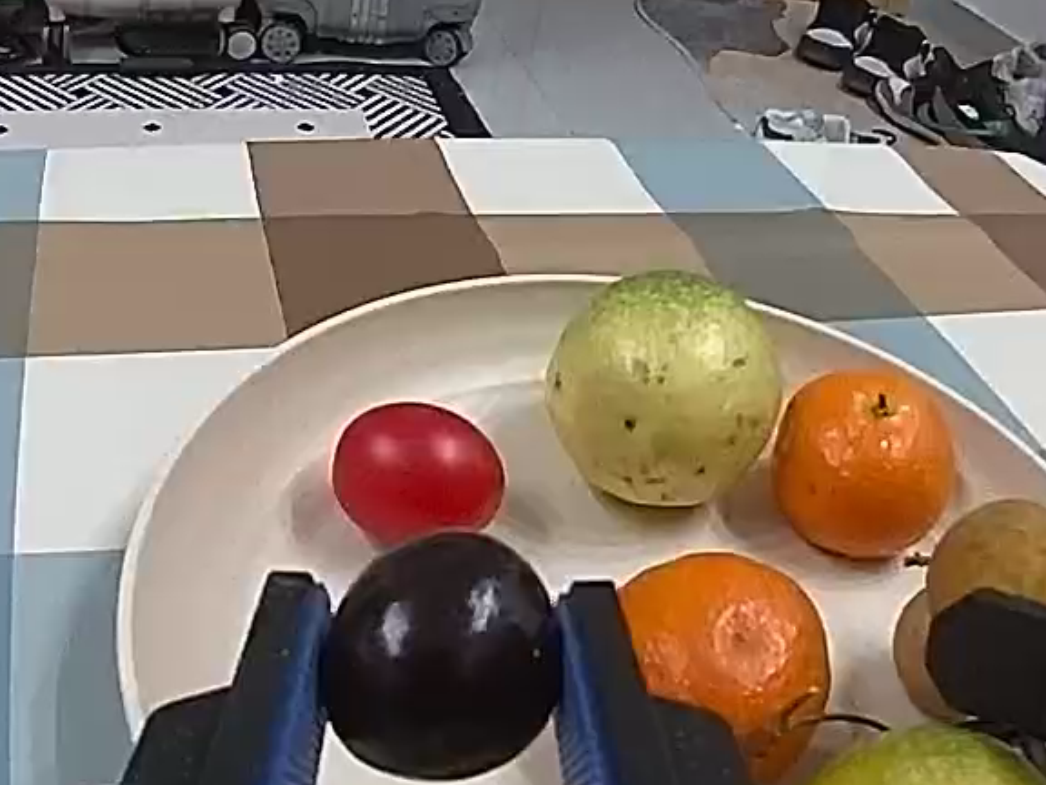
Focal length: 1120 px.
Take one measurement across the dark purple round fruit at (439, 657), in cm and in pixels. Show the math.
True size ≈ 2.6 cm
Edges: (439, 535), (439, 778)
Size in the image = 778 − 535 = 243 px
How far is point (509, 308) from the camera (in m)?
0.256
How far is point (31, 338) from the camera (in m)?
0.262
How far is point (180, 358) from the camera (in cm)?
26.4
